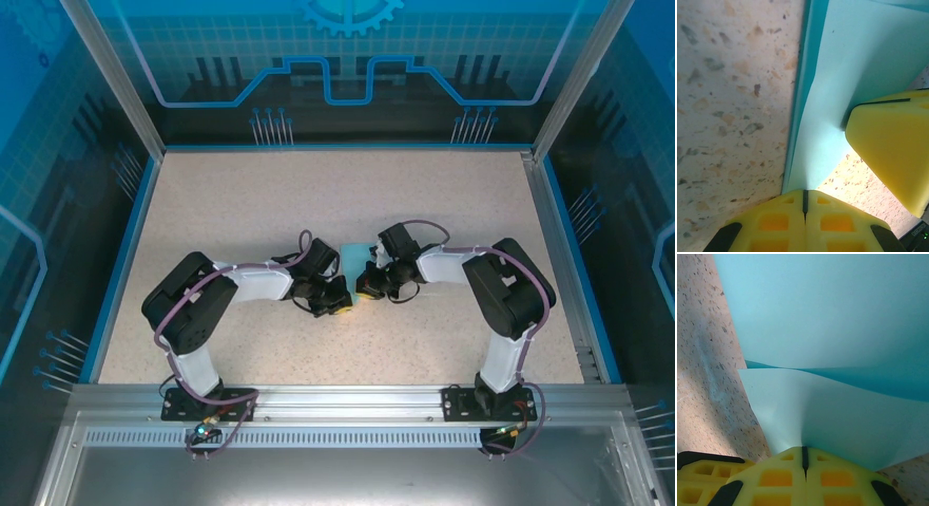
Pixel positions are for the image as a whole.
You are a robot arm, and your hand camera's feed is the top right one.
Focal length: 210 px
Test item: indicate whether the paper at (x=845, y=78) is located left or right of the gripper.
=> Right.
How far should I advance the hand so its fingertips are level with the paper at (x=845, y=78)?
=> 6 mm.
